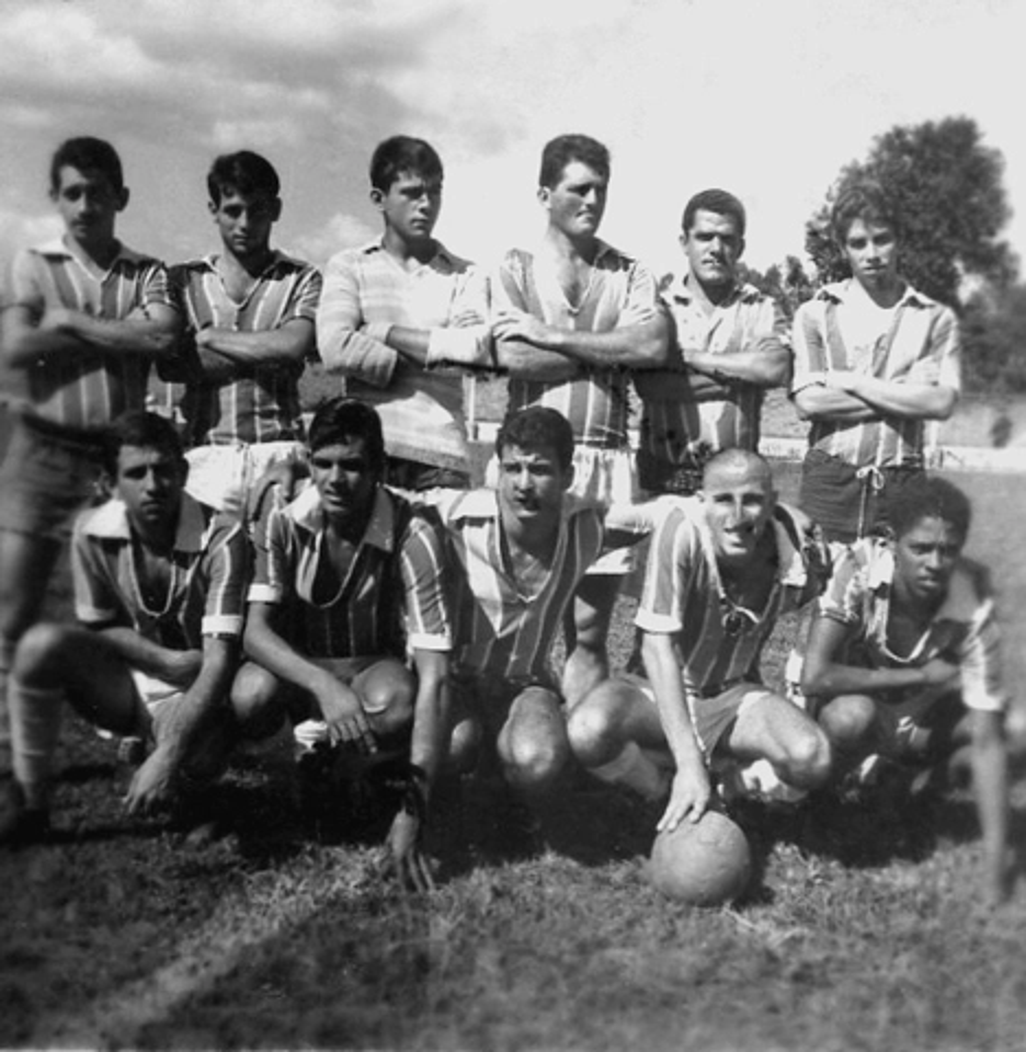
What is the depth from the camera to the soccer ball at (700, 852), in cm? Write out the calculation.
Opposite edges: (648, 860), (752, 859)
Physical size across the line of sight ≈ 25.8 cm
Apparent size = √((752 − 648)² + (860 − 859)²) = 104 px
Focal length ≈ 1310 px
Distance = focal length × physical size / apparent size = 1310 × 25.8 / 104 = 325.0 cm
